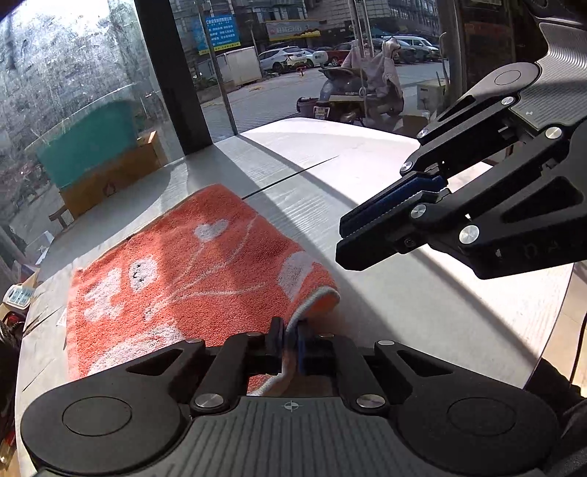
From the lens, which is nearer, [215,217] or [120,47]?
[215,217]

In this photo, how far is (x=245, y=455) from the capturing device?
1.69 inches

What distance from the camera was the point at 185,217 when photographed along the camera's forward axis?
11.88 inches

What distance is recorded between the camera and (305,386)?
0.478 ft

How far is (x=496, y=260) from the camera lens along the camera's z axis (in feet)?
0.25

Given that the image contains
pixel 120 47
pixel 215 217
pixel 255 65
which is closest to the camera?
pixel 215 217

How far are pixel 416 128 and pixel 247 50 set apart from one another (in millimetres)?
4690

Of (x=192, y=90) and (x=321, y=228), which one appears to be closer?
(x=321, y=228)

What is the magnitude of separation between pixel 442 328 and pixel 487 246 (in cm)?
10.1

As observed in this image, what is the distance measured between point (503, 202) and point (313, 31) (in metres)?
6.05

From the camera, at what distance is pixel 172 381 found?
6.6 cm

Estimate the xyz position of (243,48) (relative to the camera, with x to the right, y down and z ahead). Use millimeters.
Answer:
(-966, -4306, 4463)

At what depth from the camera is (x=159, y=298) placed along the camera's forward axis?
0.22m

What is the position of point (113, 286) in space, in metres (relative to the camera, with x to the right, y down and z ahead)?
(-0.184, 0.032, 0.242)

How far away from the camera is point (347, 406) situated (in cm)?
5.9

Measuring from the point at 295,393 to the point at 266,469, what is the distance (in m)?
0.11

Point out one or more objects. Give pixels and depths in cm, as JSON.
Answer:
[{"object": "tabletop", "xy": [404, 312], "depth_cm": 17.3}, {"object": "towel", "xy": [191, 264], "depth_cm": 24.0}]

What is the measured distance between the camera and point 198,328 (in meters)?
0.18
